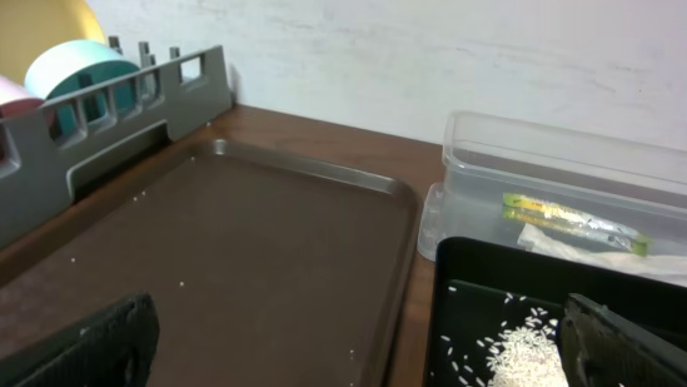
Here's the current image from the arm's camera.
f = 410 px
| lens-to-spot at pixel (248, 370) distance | 10.6 in. |
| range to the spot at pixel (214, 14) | 23.6 in. |
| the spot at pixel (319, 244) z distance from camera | 15.1 in. |
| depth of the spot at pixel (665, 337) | 12.7 in. |
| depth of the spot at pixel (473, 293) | 13.7 in. |
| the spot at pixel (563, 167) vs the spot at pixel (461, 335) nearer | The spot at pixel (461, 335). |
